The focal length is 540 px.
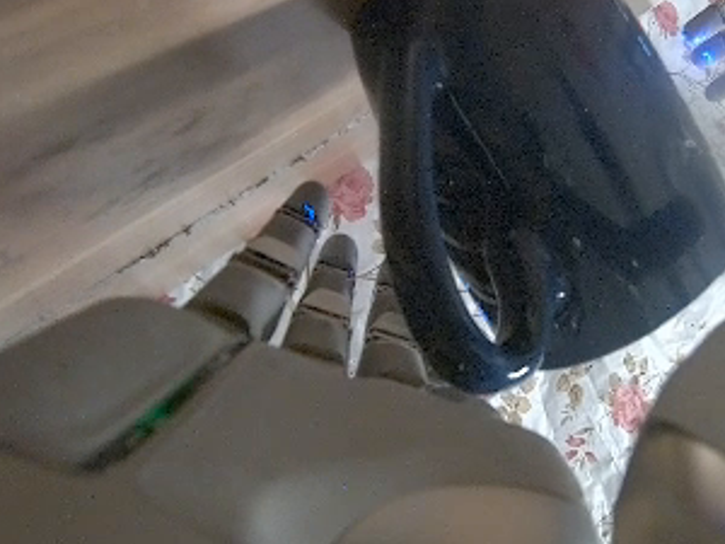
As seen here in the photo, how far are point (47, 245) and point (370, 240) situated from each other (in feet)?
1.411

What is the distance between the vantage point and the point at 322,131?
0.924 feet

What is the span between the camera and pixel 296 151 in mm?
279

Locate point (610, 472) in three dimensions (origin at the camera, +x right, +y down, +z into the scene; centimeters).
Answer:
(30.2, 22.6, 61.7)

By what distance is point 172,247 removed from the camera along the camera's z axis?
31.9cm

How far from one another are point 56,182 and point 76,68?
4.7 cm

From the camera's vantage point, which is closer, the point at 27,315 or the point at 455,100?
the point at 455,100

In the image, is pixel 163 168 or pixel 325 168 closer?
pixel 163 168

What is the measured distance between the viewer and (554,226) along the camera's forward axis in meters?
0.120

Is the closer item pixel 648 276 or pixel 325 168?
pixel 648 276

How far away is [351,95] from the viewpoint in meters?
0.244

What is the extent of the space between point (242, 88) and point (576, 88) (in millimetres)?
87

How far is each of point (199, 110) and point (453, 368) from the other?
91 mm

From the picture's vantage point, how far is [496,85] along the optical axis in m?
0.117

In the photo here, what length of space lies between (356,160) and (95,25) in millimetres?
434

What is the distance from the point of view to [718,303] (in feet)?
2.130

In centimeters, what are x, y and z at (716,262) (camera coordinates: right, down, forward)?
(8.7, -0.2, 11.8)

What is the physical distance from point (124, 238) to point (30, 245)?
61 mm

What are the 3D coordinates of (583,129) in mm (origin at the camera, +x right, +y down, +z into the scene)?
(50, -30, 114)

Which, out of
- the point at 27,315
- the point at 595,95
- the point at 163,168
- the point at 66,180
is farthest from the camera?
the point at 27,315

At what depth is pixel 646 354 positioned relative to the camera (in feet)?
2.052

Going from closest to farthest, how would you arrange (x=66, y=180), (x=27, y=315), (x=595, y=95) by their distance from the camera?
(x=595, y=95)
(x=66, y=180)
(x=27, y=315)

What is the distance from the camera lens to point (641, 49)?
11.7cm
